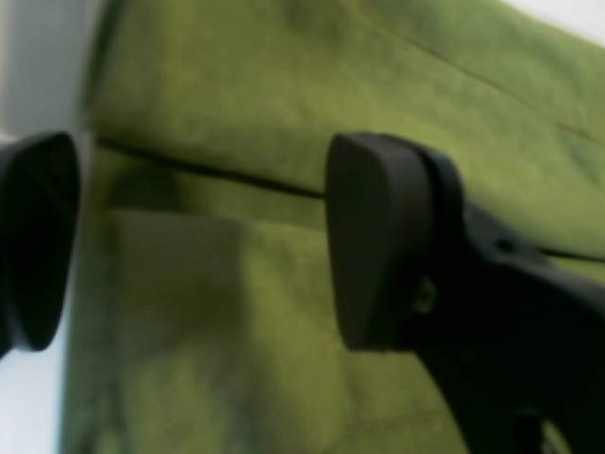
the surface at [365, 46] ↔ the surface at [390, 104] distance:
2 centimeters.
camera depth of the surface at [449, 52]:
17 centimeters.
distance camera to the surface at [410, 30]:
16 centimeters.
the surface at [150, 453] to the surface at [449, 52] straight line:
14 centimeters.
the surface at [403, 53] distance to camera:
16 centimeters.
